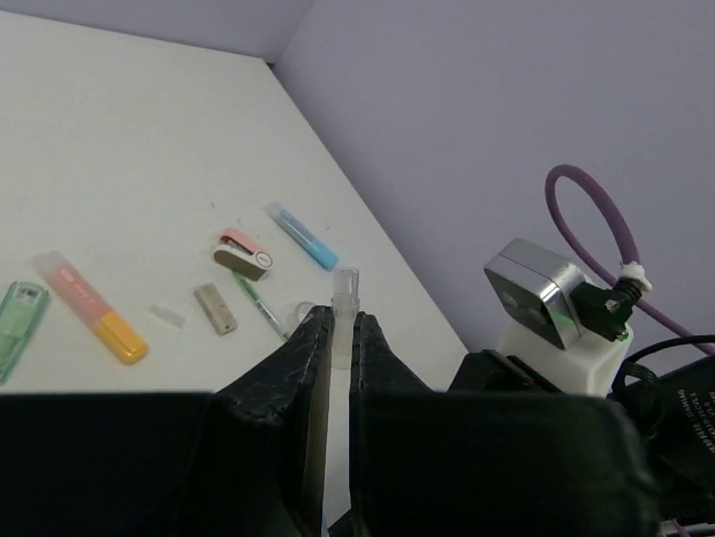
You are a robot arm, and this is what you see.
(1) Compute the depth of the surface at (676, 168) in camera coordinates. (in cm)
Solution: The surface at (676, 168) sits about 54.8cm away.
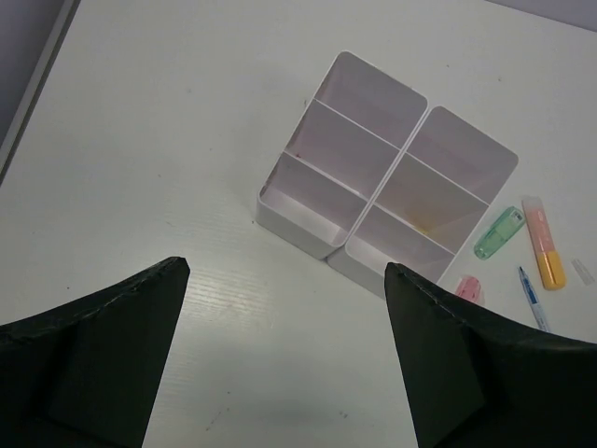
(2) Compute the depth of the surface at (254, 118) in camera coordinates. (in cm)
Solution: The surface at (254, 118) sits about 44.2cm away.
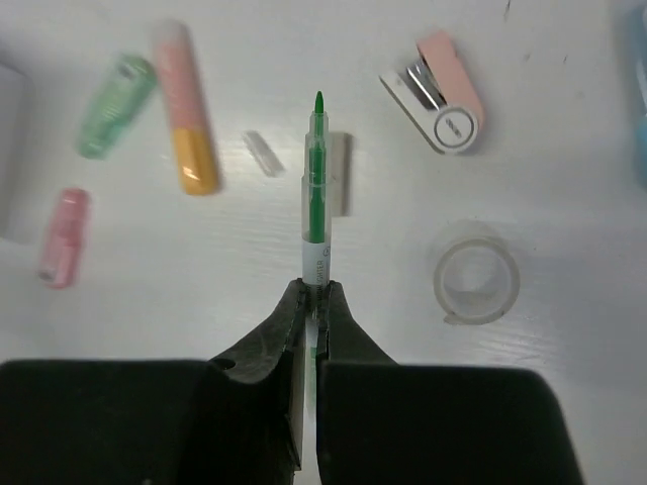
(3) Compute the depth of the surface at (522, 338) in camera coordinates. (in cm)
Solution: The surface at (522, 338) sits about 24.9cm away.
